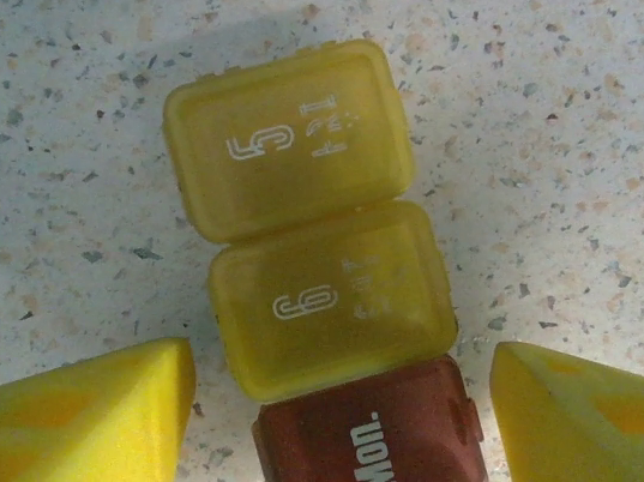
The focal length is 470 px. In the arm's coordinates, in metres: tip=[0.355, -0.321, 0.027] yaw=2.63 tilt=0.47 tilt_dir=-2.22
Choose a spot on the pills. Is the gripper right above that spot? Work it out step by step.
Pills: at (323, 303)
Where the gripper would land: (340, 365)
Error right in the picture ~ -0.004 m
Error up in the picture ~ 0.015 m
Picture right, in the arm's axes = (cos(yaw), sin(yaw)) = (cos(2.63), sin(2.63)) = (-0.872, 0.490)
Picture up, in the arm's axes = (-sin(yaw), cos(yaw)) = (-0.490, -0.872)
Move = error right * picture right + error up * picture up = -0.004 * (-0.872, 0.490) + 0.015 * (-0.490, -0.872) = (-0.004, -0.015) m
Goal = tip + move = (0.355, -0.321) + (-0.004, -0.015) = (0.351, -0.336) m
Distance to move = sqrt((-0.004)**2 + (-0.015)**2) = 0.016 m
Lined up (within 0.02 m)? 0.016 < 0.02, so yes
